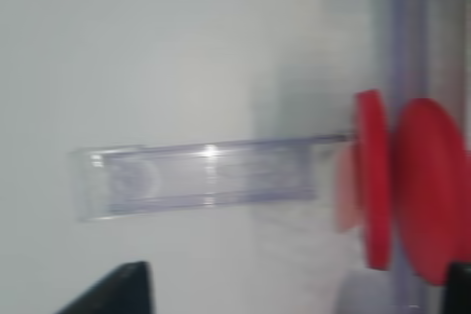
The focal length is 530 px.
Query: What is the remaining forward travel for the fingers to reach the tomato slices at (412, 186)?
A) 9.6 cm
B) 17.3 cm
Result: A
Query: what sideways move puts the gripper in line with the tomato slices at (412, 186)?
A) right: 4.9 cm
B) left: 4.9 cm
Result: A
